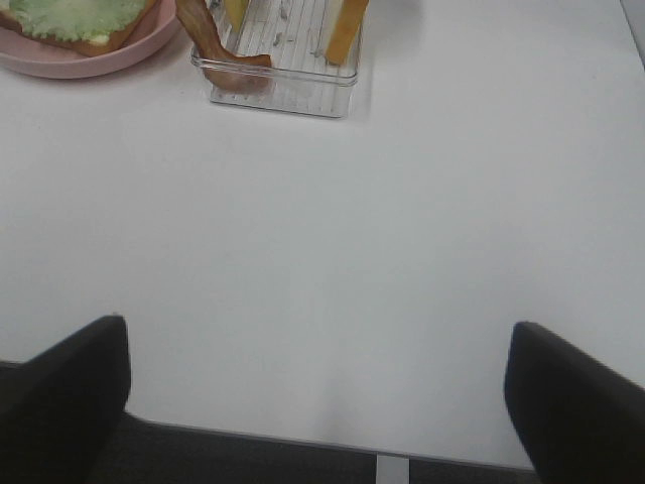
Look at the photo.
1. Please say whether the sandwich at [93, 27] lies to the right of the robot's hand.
No
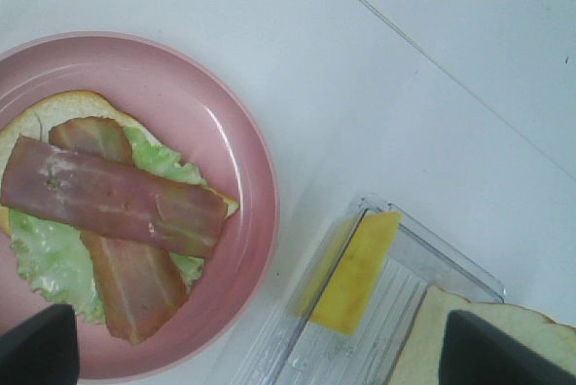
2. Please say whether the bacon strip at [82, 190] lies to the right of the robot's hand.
No
